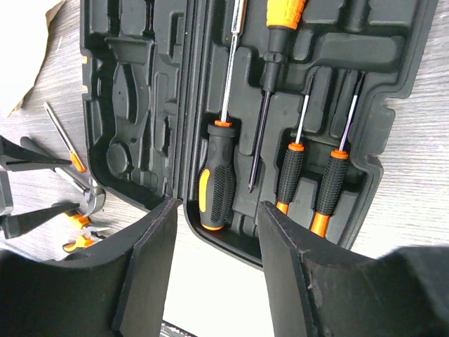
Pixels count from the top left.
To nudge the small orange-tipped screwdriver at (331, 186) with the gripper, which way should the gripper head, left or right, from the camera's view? Right
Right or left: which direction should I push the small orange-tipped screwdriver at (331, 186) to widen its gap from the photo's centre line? Right
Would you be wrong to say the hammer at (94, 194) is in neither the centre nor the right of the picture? No
